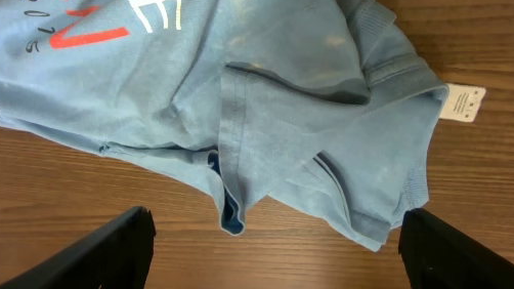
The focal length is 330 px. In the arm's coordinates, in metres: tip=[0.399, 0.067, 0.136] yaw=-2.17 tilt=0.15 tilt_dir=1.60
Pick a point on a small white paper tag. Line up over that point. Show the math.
Small white paper tag: at (460, 109)
Where the gripper would land: (300, 74)
Offset right in the image ≈ 0.104 m
Offset up in the image ≈ -0.034 m
Image right, in the arm's axes = (cos(yaw), sin(yaw)) = (cos(-2.17), sin(-2.17)) = (-0.564, -0.826)
Image up, in the arm's axes = (-sin(yaw), cos(yaw)) = (0.826, -0.564)
Move = offset right * image right + offset up * image up = 0.104 * (-0.564, -0.826) + (-0.034) * (0.826, -0.564) = (-0.087, -0.067) m
Target = tip + move = (0.399, 0.067) + (-0.087, -0.067) = (0.312, 0.000) m
Distance to move = sqrt((-0.087)^2 + (-0.067)^2) = 0.110 m
Lined up to begin with (within 0.02 m)? 0.110 >= 0.02, so no
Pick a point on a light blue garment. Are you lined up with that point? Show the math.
Light blue garment: at (216, 68)
Where the gripper would land: (300, 74)
Offset right in the image ≈ -0.053 m
Offset up in the image ≈ -0.004 m
Image right, in the arm's axes = (cos(yaw), sin(yaw)) = (cos(-2.17), sin(-2.17)) = (-0.564, -0.826)
Image up, in the arm's axes = (-sin(yaw), cos(yaw)) = (0.826, -0.564)
Move = offset right * image right + offset up * image up = -0.053 * (-0.564, -0.826) + (-0.004) * (0.826, -0.564) = (0.027, 0.046) m
Target = tip + move = (0.399, 0.067) + (0.027, 0.046) = (0.426, 0.113) m
Distance to move = sqrt(0.027^2 + 0.046^2) = 0.053 m
Lined up (within 0.02 m)? 0.053 >= 0.02, so no
